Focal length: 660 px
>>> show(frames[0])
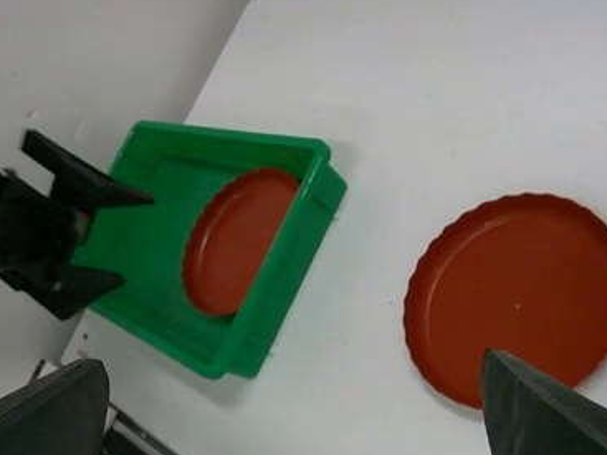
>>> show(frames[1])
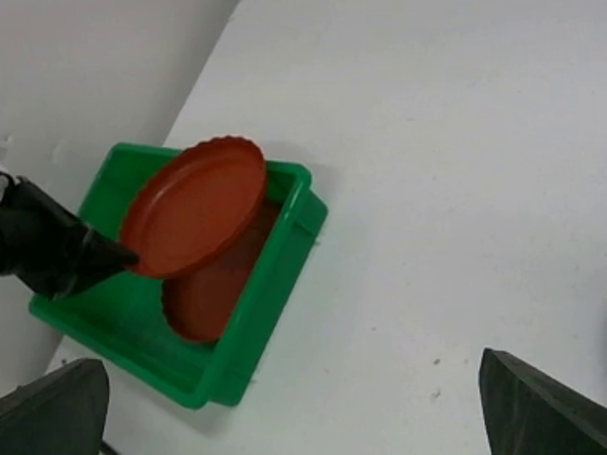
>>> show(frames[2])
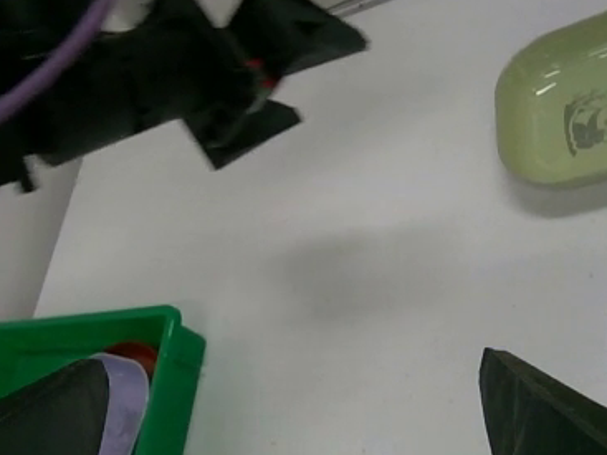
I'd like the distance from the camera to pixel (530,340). approx. 18.3 in
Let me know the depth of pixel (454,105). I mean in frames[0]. approx. 24.4 in
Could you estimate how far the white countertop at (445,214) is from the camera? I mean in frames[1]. approx. 22.3 in
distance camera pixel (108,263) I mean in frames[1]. approx. 23.5 in
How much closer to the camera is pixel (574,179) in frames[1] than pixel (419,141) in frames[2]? 4.3 in
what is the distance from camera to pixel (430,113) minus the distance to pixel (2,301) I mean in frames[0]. approx. -7.8 in
